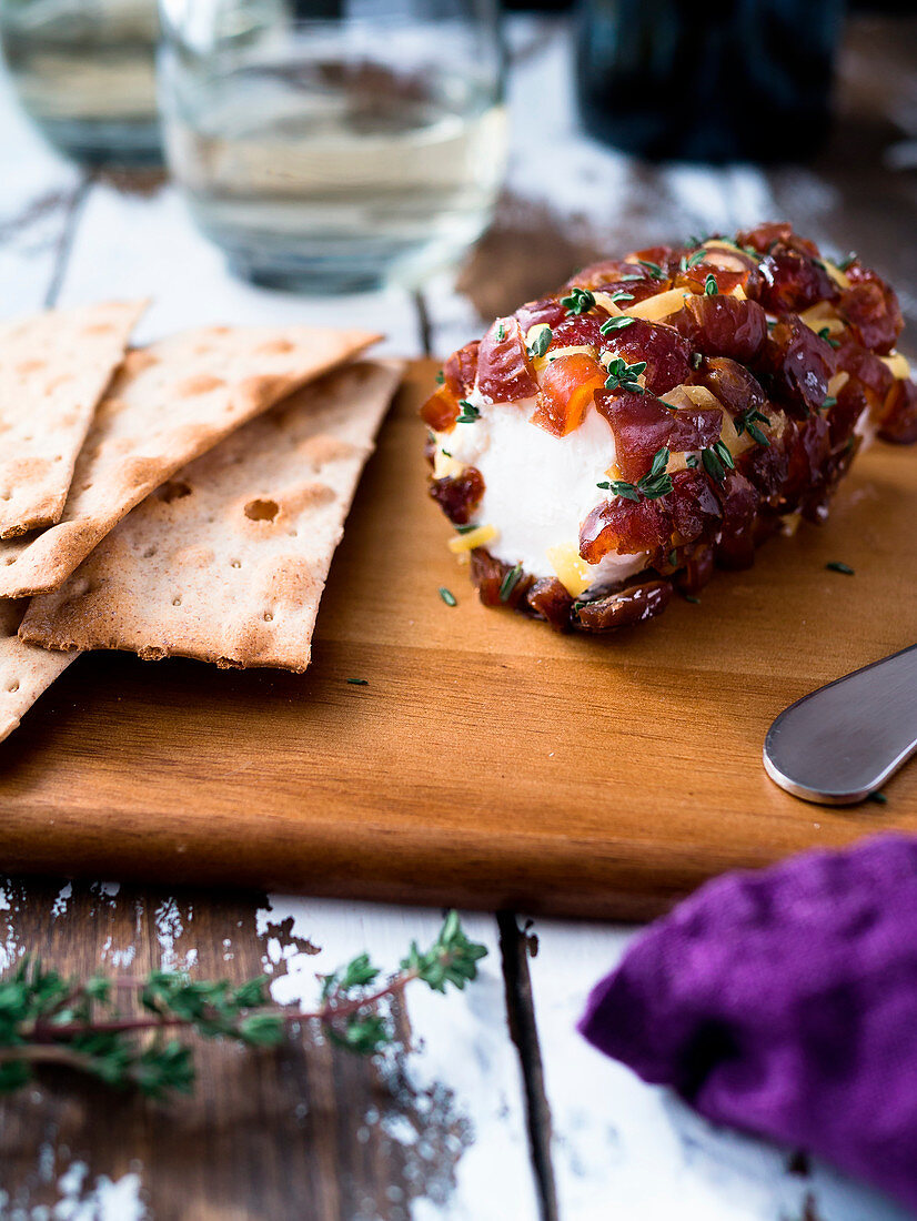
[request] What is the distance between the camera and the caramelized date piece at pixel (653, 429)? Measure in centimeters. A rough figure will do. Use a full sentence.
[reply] Looking through the camera, the caramelized date piece at pixel (653, 429) is about 36cm away.
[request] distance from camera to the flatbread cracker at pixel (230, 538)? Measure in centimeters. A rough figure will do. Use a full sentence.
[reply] Measured from the camera, the flatbread cracker at pixel (230, 538) is 39cm away.
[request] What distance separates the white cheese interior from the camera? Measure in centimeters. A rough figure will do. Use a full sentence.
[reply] From where the picture was taken, the white cheese interior is about 38cm away.
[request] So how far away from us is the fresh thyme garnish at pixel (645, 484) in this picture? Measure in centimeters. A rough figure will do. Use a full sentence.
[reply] Judging by eye, the fresh thyme garnish at pixel (645, 484) is 37cm from the camera.
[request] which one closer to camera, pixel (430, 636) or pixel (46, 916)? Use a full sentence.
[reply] Of the two, pixel (430, 636) and pixel (46, 916), the one nearest the camera is pixel (46, 916).
